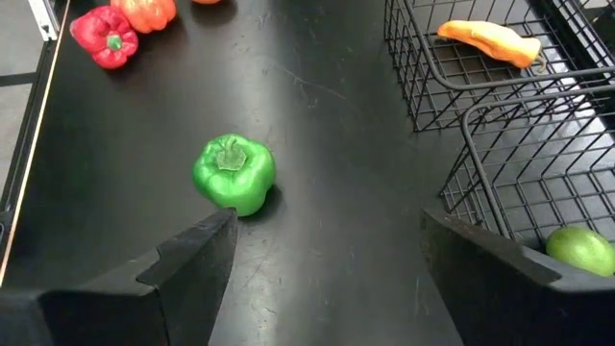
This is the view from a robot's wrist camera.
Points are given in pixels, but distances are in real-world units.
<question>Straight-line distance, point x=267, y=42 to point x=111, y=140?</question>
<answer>About 24.6 centimeters, straight-line.</answer>
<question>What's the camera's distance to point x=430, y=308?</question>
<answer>It's roughly 29.8 centimeters from the lens.</answer>
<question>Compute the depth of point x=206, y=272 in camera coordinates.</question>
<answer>Around 7.9 centimeters.</answer>
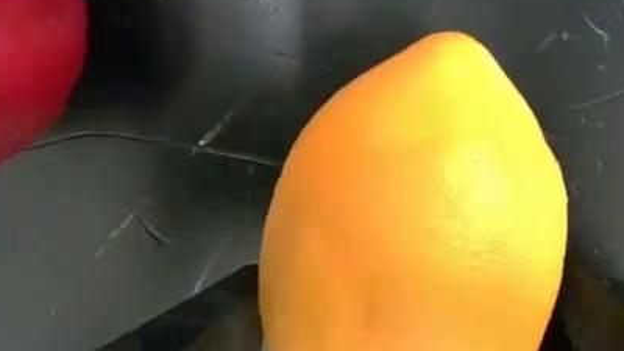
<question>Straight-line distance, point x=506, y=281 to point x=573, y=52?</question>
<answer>About 6.6 centimeters, straight-line.</answer>
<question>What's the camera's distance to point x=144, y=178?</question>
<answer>It's roughly 12.9 centimeters from the lens.</answer>
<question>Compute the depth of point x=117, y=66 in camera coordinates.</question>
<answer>Around 12.4 centimeters.</answer>
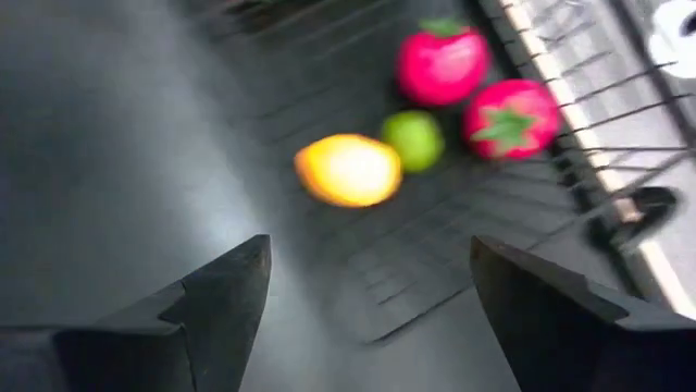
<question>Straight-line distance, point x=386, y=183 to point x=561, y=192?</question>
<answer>About 19.6 centimeters, straight-line.</answer>
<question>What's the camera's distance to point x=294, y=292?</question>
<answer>It's roughly 32.8 centimeters from the lens.</answer>
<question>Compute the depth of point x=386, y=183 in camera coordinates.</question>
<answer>Around 29.5 centimeters.</answer>
